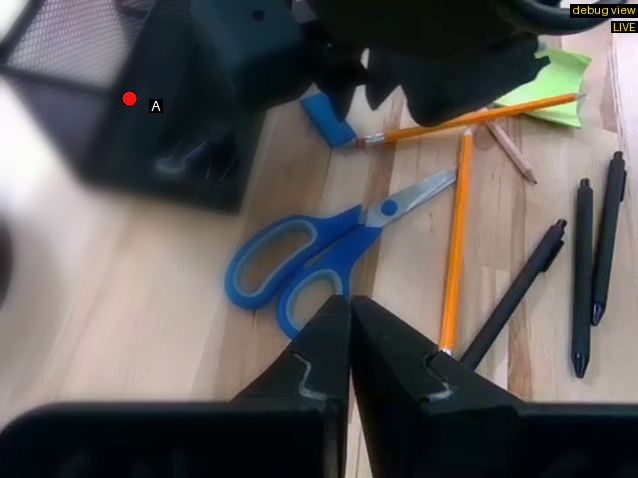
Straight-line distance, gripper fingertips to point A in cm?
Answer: 17.2
